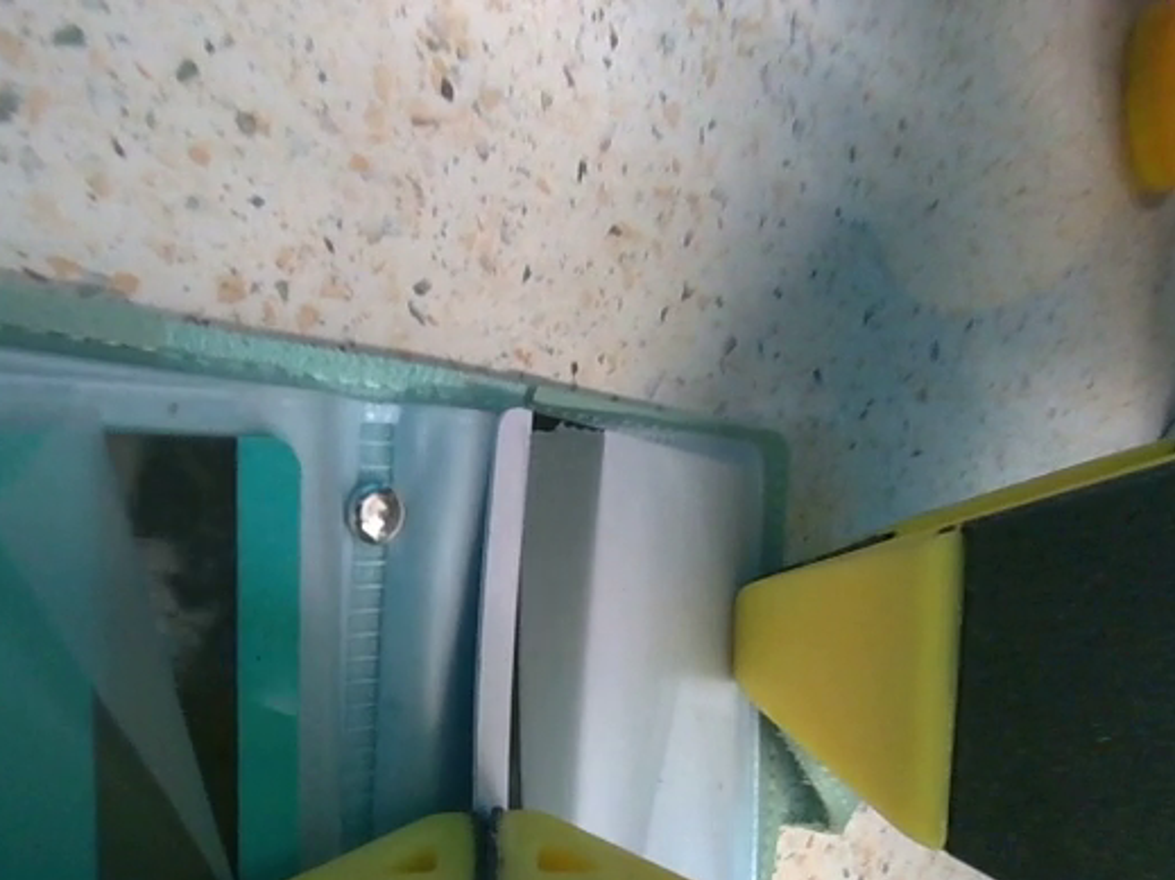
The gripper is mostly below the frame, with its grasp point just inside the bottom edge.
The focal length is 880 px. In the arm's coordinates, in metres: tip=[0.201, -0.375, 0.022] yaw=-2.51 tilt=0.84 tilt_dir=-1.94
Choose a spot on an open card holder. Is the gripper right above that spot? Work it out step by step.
Open card holder: pixel (96, 306)
Going straight down, the gripper lands at: (448, 846)
Offset right in the picture ≈ -0.035 m
Offset up in the picture ≈ 0.055 m
Picture right, in the arm's axes = (cos(yaw), sin(yaw)) = (cos(-2.51), sin(-2.51)) = (-0.807, -0.590)
Picture up, in the arm's axes = (-sin(yaw), cos(yaw)) = (0.590, -0.807)
Move = offset right * picture right + offset up * picture up = -0.035 * (-0.807, -0.590) + 0.055 * (0.590, -0.807) = (0.061, -0.024) m
Target = tip + move = (0.201, -0.375) + (0.061, -0.024) = (0.262, -0.399) m
Length of the move = sqrt(0.061^2 + (-0.024)^2) = 0.066 m
Lined up (within 0.02 m)? 0.066 >= 0.02, so no
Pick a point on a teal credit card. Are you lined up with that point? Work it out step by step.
Teal credit card: pixel (270, 657)
Going straight down, the gripper lands at: (448, 846)
Offset right in the picture ≈ -0.021 m
Offset up in the picture ≈ 0.024 m
Picture right, in the arm's axes = (cos(yaw), sin(yaw)) = (cos(-2.51), sin(-2.51)) = (-0.807, -0.590)
Picture up, in the arm's axes = (-sin(yaw), cos(yaw)) = (0.590, -0.807)
Move = offset right * picture right + offset up * picture up = -0.021 * (-0.807, -0.590) + 0.024 * (0.590, -0.807) = (0.031, -0.007) m
Target = tip + move = (0.201, -0.375) + (0.031, -0.007) = (0.232, -0.382) m
Length of the move = sqrt(0.031^2 + (-0.007)^2) = 0.032 m
Lined up (within 0.02 m)? 0.032 >= 0.02, so no
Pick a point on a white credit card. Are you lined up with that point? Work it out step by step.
White credit card: pixel (637, 614)
Going straight down, the gripper lands at: (448, 846)
Offset right in the picture ≈ 0.032 m
Offset up in the picture ≈ 0.024 m
Picture right, in the arm's axes = (cos(yaw), sin(yaw)) = (cos(-2.51), sin(-2.51)) = (-0.807, -0.590)
Picture up, in the arm's axes = (-sin(yaw), cos(yaw)) = (0.590, -0.807)
Move = offset right * picture right + offset up * picture up = 0.032 * (-0.807, -0.590) + 0.024 * (0.590, -0.807) = (-0.012, -0.038) m
Target = tip + move = (0.201, -0.375) + (-0.012, -0.038) = (0.189, -0.413) m
Length of the move = sqrt((-0.012)^2 + (-0.038)^2) = 0.040 m
Lined up (within 0.02 m)? 0.040 >= 0.02, so no
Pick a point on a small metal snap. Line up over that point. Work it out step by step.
Small metal snap: pixel (370, 512)
Going straight down, the gripper lands at: (448, 846)
Offset right in the picture ≈ -0.009 m
Offset up in the picture ≈ 0.038 m
Picture right, in the arm's axes = (cos(yaw), sin(yaw)) = (cos(-2.51), sin(-2.51)) = (-0.807, -0.590)
Picture up, in the arm's axes = (-sin(yaw), cos(yaw)) = (0.590, -0.807)
Move = offset right * picture right + offset up * picture up = -0.009 * (-0.807, -0.590) + 0.038 * (0.590, -0.807) = (0.030, -0.025) m
Target = tip + move = (0.201, -0.375) + (0.030, -0.025) = (0.231, -0.400) m
Length of the move = sqrt(0.030^2 + (-0.025)^2) = 0.039 m
Already lined up (within 0.02 m)? 0.039 >= 0.02, so no
